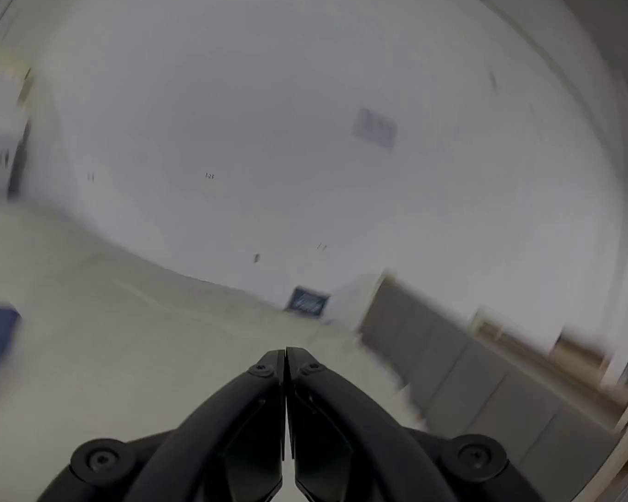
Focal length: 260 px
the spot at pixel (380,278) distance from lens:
129.5 centimeters
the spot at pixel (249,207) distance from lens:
115.6 centimeters
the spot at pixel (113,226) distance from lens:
103.4 centimeters
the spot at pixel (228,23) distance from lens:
96.8 centimeters
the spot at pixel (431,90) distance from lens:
121.8 centimeters
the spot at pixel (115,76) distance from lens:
90.1 centimeters
